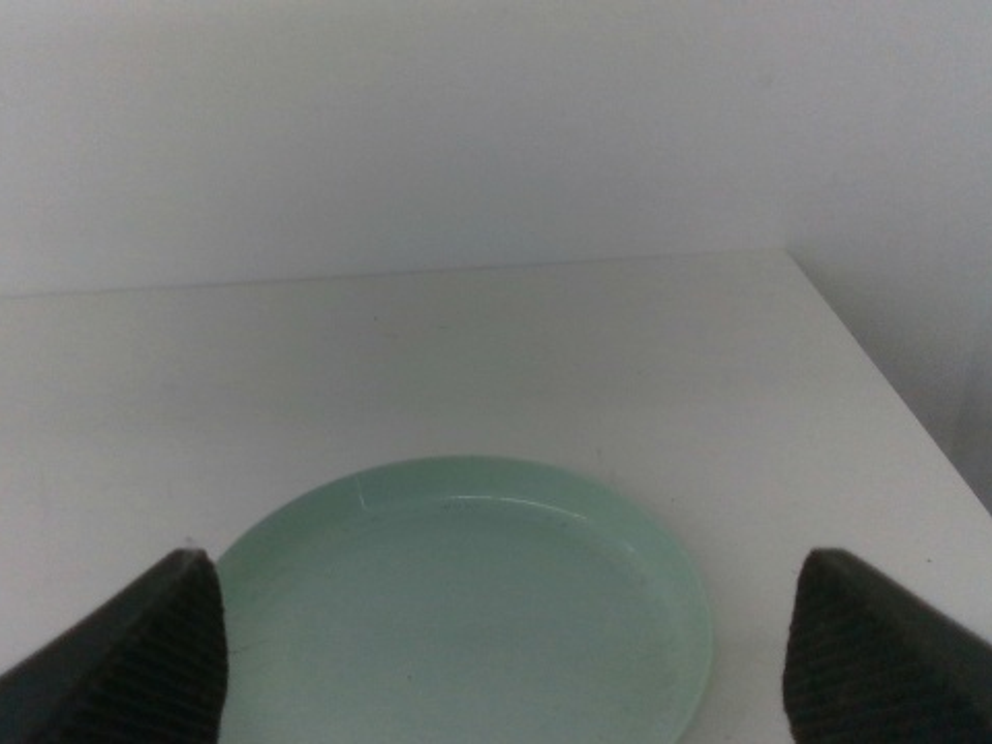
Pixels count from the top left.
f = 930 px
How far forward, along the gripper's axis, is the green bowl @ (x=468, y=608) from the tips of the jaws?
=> About 8.2 inches.
